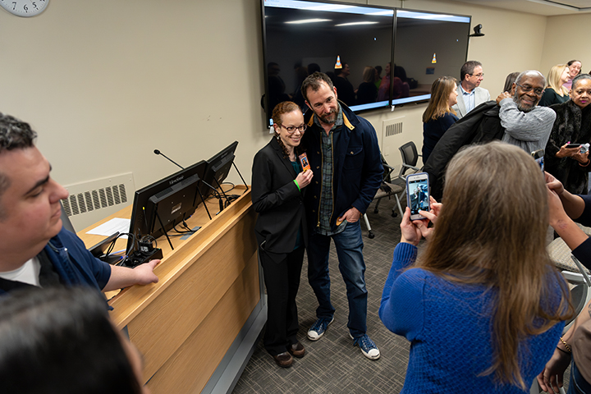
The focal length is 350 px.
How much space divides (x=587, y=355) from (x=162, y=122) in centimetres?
292

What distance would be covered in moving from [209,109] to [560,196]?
104 inches

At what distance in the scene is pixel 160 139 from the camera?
115 inches

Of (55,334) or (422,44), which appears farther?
(422,44)

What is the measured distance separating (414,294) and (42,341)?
73 cm

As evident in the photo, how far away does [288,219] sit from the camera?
191 centimetres

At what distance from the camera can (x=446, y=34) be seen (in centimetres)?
536

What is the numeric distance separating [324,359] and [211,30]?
273 cm

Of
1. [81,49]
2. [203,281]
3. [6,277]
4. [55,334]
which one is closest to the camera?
[55,334]

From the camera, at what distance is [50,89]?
2342 mm

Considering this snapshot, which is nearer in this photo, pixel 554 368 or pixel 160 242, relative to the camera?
pixel 554 368

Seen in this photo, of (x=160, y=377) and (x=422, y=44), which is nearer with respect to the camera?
(x=160, y=377)

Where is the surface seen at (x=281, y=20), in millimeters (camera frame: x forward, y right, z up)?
(3264, -134, 1640)

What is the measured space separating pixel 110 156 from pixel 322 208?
1.75 meters

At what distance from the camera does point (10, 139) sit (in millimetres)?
721

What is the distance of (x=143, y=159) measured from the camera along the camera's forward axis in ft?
9.45

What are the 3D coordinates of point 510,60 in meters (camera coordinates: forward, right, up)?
(7.33, 4.51, 2.86)

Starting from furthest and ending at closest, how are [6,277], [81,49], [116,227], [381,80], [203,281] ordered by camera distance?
[381,80] > [81,49] > [116,227] > [203,281] > [6,277]

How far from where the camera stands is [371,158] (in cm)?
204

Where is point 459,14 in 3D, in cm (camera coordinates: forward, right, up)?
(566, 264, 295)

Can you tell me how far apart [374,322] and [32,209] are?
220 centimetres

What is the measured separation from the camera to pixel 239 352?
2.13 m

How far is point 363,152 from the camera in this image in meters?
1.99
